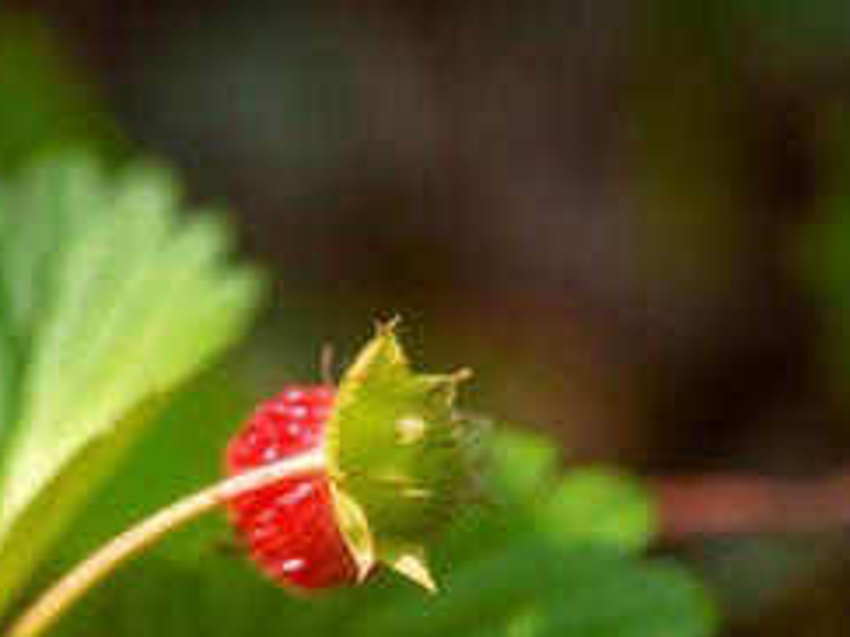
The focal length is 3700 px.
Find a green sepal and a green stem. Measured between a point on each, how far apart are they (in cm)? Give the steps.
Green sepal: pixel (397, 460), depth ≈ 19.7 cm
Green stem: pixel (117, 558), depth ≈ 20.9 cm
Gap across the image ≈ 1.5 cm
Depth gap = 20.9 - 19.7 = 1.2 cm
Total distance = √(gap across the image² + depth gap²) = √(1.5² + 1.2²) = 1.9 cm
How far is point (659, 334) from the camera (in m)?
0.36
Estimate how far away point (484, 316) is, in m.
0.36
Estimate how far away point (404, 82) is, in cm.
37.9
